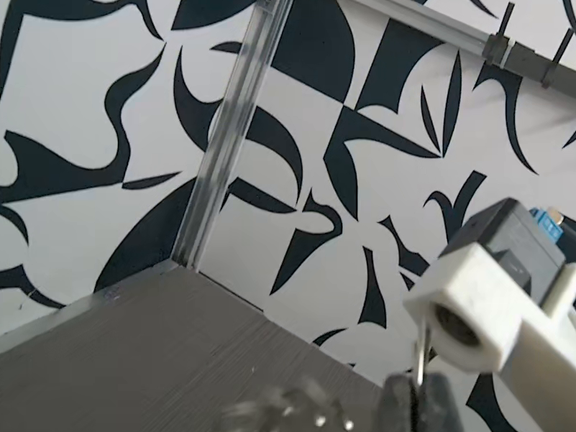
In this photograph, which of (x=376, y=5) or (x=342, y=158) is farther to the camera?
(x=342, y=158)

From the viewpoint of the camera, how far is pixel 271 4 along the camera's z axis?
0.686 meters

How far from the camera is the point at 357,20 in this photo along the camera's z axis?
65.6cm

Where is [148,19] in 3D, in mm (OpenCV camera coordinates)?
(-147, -205, 556)

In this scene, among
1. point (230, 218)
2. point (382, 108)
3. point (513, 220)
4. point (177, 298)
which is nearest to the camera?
point (513, 220)

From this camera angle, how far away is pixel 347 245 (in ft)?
2.403

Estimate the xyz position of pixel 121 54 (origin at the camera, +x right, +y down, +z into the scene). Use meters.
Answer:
(-0.170, -0.164, 0.553)

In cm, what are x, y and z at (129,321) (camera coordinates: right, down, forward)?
(-17.2, 10.8, 65.7)

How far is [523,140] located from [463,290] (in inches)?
20.74

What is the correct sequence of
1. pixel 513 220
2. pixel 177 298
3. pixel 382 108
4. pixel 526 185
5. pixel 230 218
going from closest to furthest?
1. pixel 513 220
2. pixel 526 185
3. pixel 382 108
4. pixel 177 298
5. pixel 230 218

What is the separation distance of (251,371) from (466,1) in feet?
1.692

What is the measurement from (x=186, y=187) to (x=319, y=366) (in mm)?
314

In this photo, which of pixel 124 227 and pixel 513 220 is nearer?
pixel 513 220

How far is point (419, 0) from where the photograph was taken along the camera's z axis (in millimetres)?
610

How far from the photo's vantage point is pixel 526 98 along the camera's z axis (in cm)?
57.3

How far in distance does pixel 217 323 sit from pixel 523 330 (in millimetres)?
584

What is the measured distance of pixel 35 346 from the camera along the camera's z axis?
58.9 centimetres

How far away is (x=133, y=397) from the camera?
0.564 metres

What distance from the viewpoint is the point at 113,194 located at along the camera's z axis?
65.7 centimetres

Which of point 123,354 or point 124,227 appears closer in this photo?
point 123,354

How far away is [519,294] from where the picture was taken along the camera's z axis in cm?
14.3

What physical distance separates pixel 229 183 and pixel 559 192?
49.4 cm

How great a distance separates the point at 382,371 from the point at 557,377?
62.7 cm
